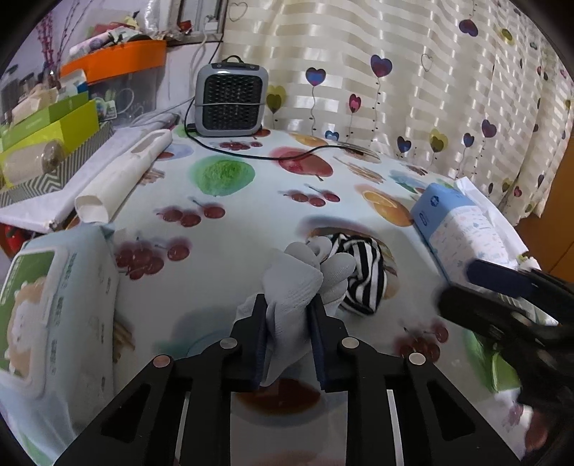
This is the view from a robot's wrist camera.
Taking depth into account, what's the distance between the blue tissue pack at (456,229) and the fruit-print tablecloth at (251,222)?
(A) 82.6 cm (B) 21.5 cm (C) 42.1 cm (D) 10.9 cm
B
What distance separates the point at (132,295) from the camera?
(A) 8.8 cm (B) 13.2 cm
B
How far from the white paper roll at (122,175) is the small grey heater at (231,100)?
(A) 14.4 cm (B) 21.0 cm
B
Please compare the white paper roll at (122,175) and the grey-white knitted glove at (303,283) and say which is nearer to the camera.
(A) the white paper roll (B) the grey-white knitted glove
B
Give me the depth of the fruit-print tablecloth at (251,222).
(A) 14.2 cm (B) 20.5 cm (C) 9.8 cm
B
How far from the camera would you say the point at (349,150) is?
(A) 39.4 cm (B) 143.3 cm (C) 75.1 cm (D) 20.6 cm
A
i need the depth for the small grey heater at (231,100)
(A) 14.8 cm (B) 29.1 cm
B
